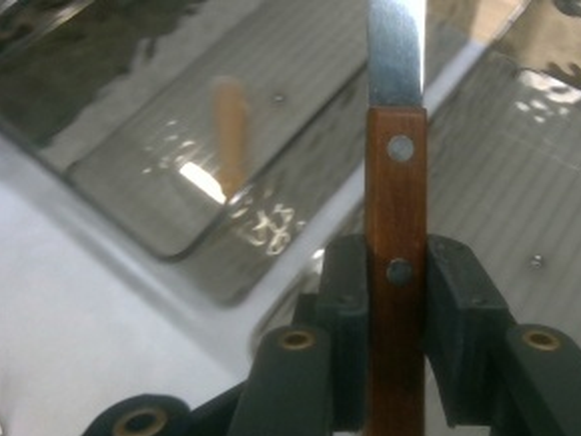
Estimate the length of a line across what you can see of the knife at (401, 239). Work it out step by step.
Actual size: about 1.2 cm
Opposite edges: (365, 239), (425, 240)
Apparent size = sqrt((425 - 365)^2 + (240 - 239)^2) = 60 px
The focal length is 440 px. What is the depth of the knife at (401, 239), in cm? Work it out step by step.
Depth = focal length * actual size / apparent size = 440 * 1.2 / 60 = 8.8 cm
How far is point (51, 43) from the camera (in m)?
0.23
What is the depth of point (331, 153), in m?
0.23
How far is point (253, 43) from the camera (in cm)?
31.5
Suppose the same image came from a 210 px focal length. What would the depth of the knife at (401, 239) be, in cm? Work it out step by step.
Depth = focal length * actual size / apparent size = 210 * 1.2 / 60 = 4.2 cm
